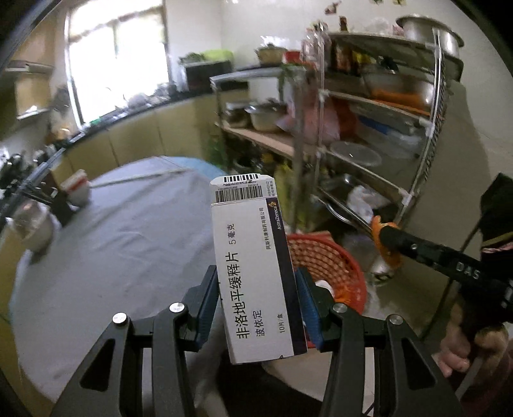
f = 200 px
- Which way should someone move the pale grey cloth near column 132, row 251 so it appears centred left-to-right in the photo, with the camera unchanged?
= right
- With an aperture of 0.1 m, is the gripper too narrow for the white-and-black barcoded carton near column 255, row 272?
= No
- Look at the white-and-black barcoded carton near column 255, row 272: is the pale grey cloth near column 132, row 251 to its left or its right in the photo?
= left
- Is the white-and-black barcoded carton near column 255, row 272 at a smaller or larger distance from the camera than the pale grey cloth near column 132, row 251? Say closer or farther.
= closer
